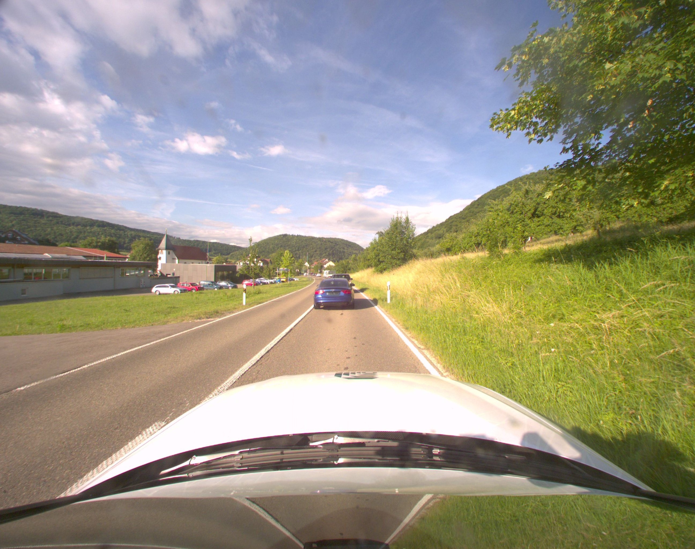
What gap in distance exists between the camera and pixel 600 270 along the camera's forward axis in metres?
6.23

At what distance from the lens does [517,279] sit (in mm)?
8918

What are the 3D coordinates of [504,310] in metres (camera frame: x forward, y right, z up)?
(7.10, 4.16, -1.01)

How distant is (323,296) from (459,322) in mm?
5702

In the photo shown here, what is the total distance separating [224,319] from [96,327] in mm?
5926

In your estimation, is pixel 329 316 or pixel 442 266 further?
pixel 442 266

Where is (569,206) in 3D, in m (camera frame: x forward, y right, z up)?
(6.00, 5.02, 1.51)

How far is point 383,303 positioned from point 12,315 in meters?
25.2

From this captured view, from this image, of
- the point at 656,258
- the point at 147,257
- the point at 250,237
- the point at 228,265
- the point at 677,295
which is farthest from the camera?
the point at 147,257

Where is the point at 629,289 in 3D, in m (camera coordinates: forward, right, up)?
(5.21, 5.55, -0.33)

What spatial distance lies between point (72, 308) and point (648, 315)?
102 ft

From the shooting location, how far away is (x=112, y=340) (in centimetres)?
655

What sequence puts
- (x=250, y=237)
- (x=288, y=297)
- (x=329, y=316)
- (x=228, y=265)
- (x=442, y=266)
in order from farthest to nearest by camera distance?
(x=228, y=265)
(x=250, y=237)
(x=442, y=266)
(x=288, y=297)
(x=329, y=316)

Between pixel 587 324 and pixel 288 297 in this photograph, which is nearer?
pixel 587 324

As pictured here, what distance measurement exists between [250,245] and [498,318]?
3391cm

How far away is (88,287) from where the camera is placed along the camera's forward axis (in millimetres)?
39689

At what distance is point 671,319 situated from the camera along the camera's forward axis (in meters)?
3.93

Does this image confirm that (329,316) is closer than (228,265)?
Yes

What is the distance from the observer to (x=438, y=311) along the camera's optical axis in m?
7.61

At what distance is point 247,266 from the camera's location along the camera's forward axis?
119 ft

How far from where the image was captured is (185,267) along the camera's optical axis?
6729cm

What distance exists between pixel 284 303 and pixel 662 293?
13.6 meters

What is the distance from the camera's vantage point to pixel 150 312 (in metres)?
14.6
